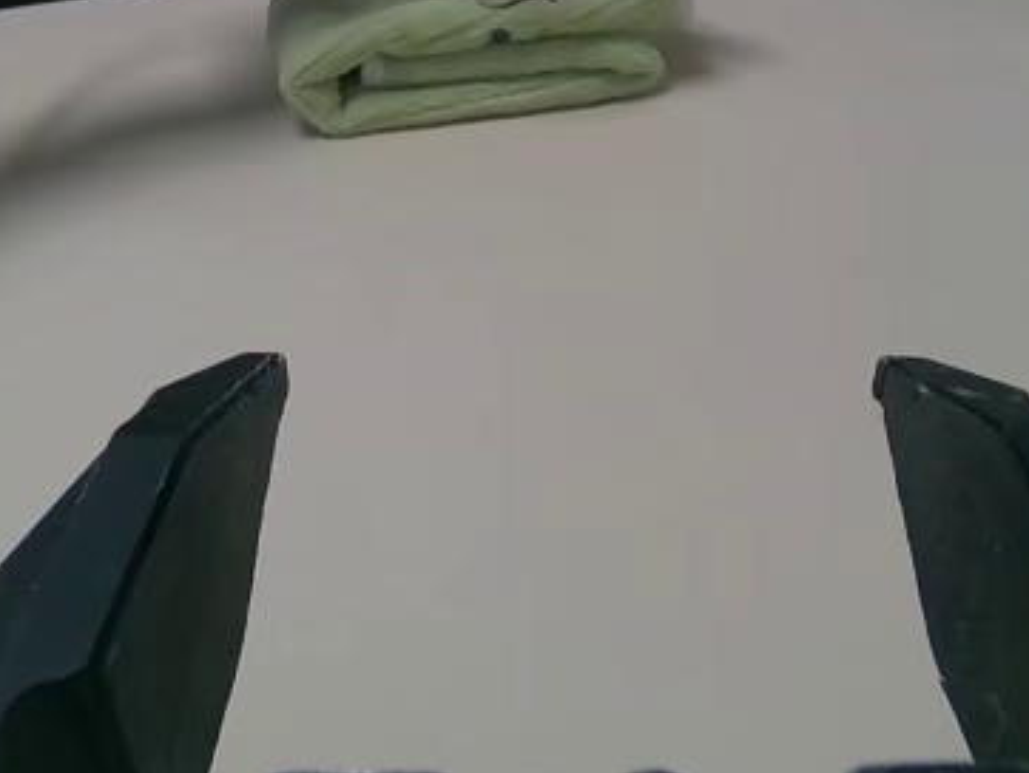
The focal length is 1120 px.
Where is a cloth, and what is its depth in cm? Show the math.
Position in the image: (396, 38)
Edges: (278, 52), (689, 0)
Size in pixels = √((689 - 278)² + (52 - 0)²) = 414 px
Real size ≈ 18.3 cm
Depth = focal length × real size / size in pixels = 1120 × 18.3 / 414 = 49.5 cm
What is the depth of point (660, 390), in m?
0.31
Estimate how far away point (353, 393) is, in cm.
30.9
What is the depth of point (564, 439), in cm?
28.9
